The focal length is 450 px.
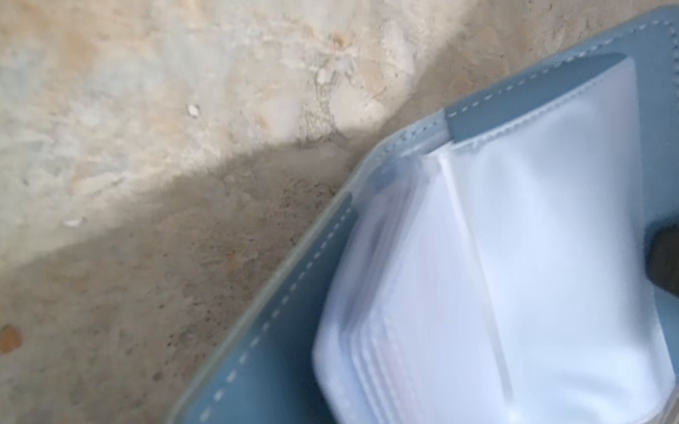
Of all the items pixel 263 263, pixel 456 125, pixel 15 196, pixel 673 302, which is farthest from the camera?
pixel 673 302

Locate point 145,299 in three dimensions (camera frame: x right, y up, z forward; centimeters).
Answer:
(-3.5, -1.5, 7.7)

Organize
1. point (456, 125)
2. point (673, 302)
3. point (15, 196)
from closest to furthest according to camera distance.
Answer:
point (15, 196) → point (456, 125) → point (673, 302)

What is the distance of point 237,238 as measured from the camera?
0.291ft

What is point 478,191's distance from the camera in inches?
4.64

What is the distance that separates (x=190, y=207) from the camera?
0.083 metres

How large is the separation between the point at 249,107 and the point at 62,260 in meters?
0.043

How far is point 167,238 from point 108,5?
0.037 meters

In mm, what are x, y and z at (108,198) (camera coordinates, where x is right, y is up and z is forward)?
(-39, 2, 73)

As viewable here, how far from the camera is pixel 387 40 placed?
117mm

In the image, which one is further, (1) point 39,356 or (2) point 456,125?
(2) point 456,125

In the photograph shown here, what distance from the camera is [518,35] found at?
0.158 meters

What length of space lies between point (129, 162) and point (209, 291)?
27mm

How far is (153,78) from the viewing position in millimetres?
78

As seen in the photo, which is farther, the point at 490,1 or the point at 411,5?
the point at 490,1

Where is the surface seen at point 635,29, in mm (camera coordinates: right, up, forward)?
(68, 39, 115)

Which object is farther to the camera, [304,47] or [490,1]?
[490,1]

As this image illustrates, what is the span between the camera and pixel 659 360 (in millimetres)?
144

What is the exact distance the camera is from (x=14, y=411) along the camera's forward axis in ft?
0.207

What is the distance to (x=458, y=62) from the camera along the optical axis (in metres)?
0.137

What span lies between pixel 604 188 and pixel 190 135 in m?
0.105

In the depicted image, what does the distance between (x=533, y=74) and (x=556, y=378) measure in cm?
8.1

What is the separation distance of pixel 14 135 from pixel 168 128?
0.077ft
